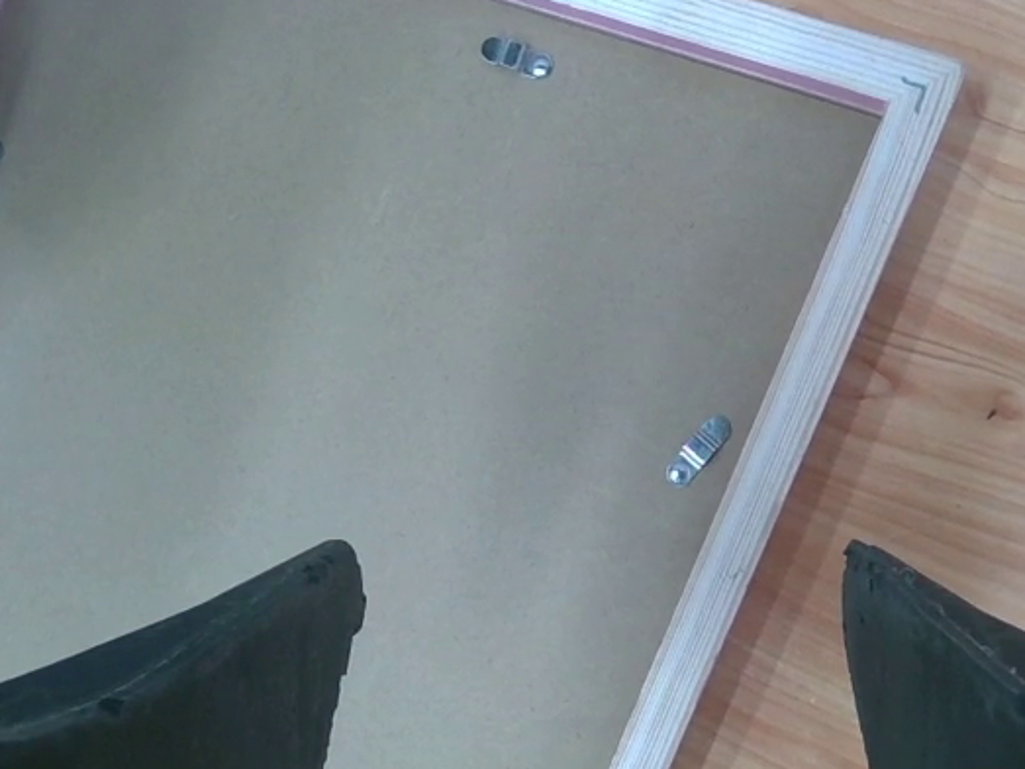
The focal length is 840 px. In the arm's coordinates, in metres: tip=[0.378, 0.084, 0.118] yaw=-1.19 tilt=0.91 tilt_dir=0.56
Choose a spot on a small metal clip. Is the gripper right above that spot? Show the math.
Small metal clip: pixel (704, 444)
Going straight down, the gripper lands at: (684, 529)
Error right in the picture ≈ 0.006 m
Error up in the picture ≈ 0.025 m
Picture right, in the arm's axes = (cos(yaw), sin(yaw)) = (cos(-1.19), sin(-1.19)) = (0.372, -0.928)
Picture up, in the arm's axes = (-sin(yaw), cos(yaw)) = (0.928, 0.372)
Move = error right × picture right + error up × picture up = 0.006 × (0.372, -0.928) + 0.025 × (0.928, 0.372) = (0.025, 0.004) m
Goal = tip + move = (0.378, 0.084) + (0.025, 0.004) = (0.403, 0.088) m
Distance to move = √(0.025² + 0.004²) = 0.025 m
Lined up (within 0.02 m)? 0.025 ≥ 0.02, so no
